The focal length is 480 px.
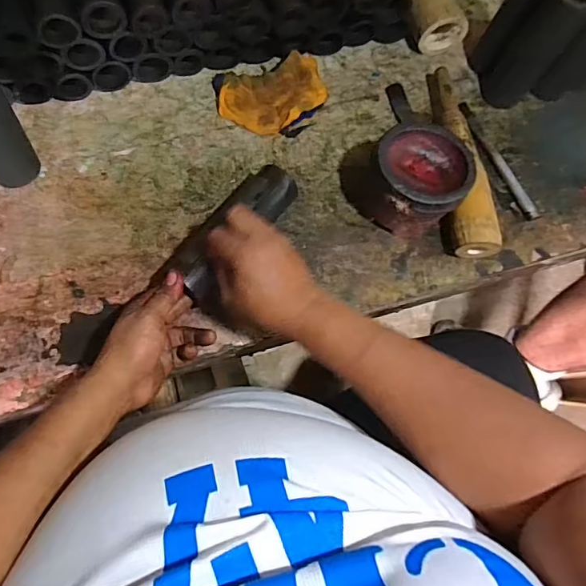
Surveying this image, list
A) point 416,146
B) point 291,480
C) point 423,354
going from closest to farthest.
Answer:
1. point 291,480
2. point 423,354
3. point 416,146

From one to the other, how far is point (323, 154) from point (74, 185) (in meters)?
0.330

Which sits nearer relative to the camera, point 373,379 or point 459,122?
point 373,379

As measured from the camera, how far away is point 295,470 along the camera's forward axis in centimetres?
34.5

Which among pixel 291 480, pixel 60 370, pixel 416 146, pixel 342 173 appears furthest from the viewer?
pixel 342 173

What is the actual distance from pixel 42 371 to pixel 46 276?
0.106 metres

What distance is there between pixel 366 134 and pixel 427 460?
0.421 meters

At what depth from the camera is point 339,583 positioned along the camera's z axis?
285 mm

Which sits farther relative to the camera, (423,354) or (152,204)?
(152,204)

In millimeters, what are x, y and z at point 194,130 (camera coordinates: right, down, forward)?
(-134, -221, 617)

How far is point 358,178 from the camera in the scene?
63.9 centimetres

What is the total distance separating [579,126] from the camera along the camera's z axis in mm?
735

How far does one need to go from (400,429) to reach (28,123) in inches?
22.47

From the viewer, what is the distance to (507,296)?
124.7 cm

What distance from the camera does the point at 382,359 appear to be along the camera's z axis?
433mm

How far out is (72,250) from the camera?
539 mm

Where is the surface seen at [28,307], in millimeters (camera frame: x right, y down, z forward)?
(-295, 15, 509)

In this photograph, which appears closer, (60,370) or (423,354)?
(423,354)

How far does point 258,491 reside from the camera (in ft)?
1.085

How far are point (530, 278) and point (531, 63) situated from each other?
0.725 metres

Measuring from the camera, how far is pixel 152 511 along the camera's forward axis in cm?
32.1

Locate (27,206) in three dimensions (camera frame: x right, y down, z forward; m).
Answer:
(-0.328, -0.106, 0.546)

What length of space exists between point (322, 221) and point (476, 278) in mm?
193
